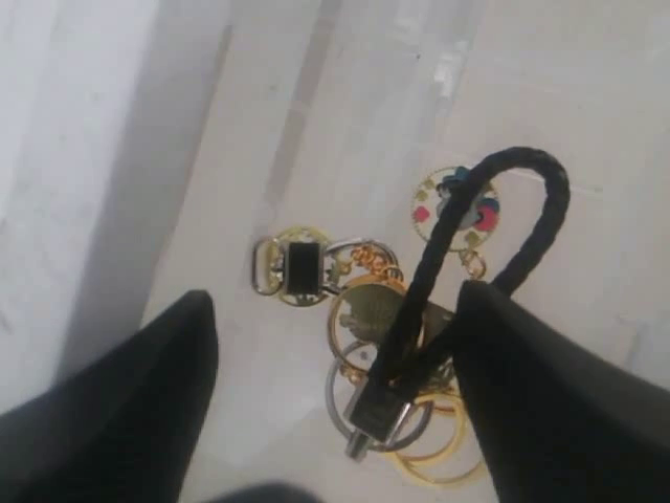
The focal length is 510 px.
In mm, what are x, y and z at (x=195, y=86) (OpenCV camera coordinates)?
(-27, -28, 102)

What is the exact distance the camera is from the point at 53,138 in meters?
0.093

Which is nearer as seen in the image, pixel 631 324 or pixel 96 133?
pixel 96 133

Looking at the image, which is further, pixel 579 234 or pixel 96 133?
pixel 579 234

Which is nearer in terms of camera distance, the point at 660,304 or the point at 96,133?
the point at 96,133

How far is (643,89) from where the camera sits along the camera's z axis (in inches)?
10.60

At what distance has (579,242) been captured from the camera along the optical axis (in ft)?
0.895

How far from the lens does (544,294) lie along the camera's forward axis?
0.278 metres

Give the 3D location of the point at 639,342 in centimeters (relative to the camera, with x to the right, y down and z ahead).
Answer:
(15.6, 5.8, 26.6)

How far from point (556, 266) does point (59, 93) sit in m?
0.253

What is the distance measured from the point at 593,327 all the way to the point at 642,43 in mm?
151

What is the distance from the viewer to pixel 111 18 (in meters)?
0.091

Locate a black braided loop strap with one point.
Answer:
(510,214)

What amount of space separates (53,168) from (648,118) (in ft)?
0.909

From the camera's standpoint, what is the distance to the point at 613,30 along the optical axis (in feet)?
0.910

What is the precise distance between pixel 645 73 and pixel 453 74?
0.319ft

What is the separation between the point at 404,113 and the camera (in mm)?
269

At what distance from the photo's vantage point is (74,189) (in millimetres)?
90
